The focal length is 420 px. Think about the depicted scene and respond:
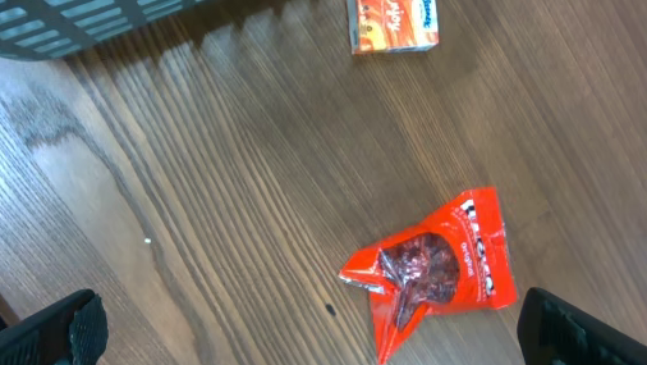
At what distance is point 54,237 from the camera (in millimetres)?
315

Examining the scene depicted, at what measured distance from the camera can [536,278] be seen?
424mm

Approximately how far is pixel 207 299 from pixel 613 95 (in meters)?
0.451

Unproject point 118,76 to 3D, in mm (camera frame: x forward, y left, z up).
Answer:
(318, 162, 84)

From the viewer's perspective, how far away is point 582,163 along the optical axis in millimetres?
431

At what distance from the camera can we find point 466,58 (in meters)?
0.392

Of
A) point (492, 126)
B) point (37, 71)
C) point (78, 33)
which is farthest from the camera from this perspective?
point (492, 126)

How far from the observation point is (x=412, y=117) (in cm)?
38.2

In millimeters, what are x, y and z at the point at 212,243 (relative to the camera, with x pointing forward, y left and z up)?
(344, 92, -51)

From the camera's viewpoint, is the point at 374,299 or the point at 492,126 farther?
the point at 492,126

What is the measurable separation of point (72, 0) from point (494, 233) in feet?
1.181

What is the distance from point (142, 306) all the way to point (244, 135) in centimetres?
16.1

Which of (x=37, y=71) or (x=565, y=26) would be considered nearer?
(x=37, y=71)

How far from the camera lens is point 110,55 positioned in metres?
0.316

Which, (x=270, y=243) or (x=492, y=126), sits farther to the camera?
(x=492, y=126)

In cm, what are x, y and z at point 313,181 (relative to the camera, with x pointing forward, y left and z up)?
(36.2, 0.9, 0.1)

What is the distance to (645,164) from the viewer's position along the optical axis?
1.480 feet

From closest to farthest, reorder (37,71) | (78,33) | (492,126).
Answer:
(78,33) < (37,71) < (492,126)

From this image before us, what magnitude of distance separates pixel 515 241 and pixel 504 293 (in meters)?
0.057

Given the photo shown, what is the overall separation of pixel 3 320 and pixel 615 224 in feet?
1.871

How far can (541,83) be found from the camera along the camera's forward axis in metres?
0.414

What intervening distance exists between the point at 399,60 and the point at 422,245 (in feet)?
0.542

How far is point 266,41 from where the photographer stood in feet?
1.131
